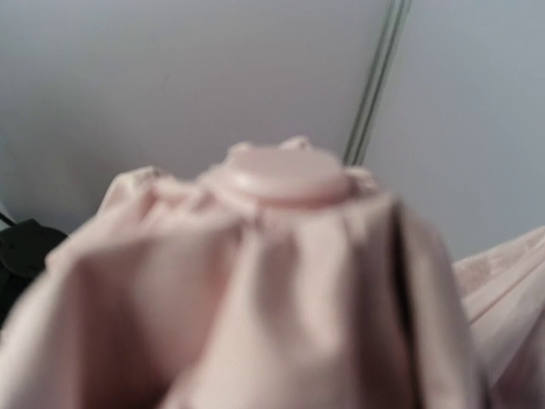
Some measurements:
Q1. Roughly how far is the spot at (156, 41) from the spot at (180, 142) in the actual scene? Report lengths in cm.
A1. About 19.7 centimeters

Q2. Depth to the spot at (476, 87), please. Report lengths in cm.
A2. About 62.5 centimeters

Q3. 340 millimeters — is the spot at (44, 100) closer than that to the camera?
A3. No

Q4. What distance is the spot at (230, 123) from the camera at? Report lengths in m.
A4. About 0.829 meters

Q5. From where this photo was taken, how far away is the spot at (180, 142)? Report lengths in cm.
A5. About 81.7 centimeters

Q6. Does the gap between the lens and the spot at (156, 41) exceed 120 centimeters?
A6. No

